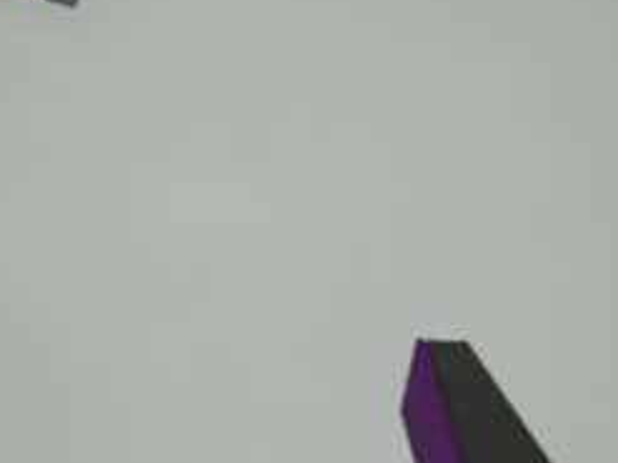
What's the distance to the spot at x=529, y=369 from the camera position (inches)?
12.3
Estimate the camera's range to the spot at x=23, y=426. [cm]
29.4
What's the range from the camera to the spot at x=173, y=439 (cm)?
30.8
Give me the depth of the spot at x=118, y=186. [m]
0.242
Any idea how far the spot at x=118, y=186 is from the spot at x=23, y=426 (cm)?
11.1
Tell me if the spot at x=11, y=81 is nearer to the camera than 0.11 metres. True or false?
false
